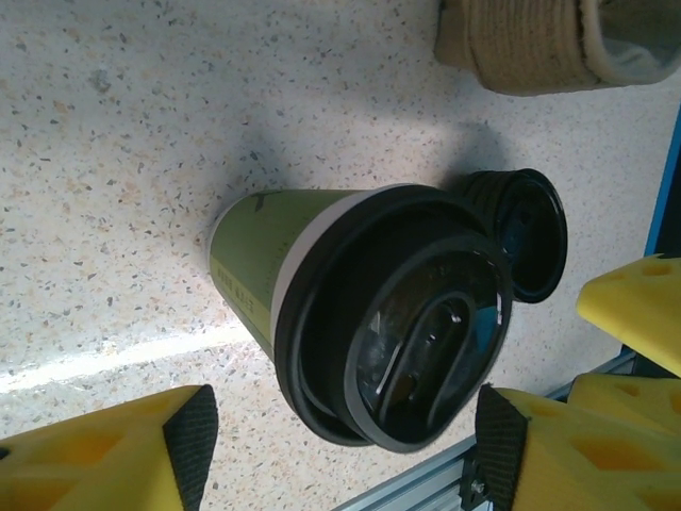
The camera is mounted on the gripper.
The image puts the takeout coffee @ (x=388, y=319) at a depth of 5in.
From the takeout coffee @ (x=388, y=319) to point (x=329, y=386) it is 1in.
The camera sees point (x=225, y=406) at a depth of 9in.
Relative to the camera, point (x=319, y=250) sits at a depth of 5in.
The estimated distance from point (x=84, y=39) to point (x=607, y=300) is 9in.
Between point (x=84, y=39) and point (x=678, y=118), the one that comes first in depth is point (x=84, y=39).
The depth of point (x=607, y=300) is 7in.
The depth of point (x=329, y=386) is 5in.
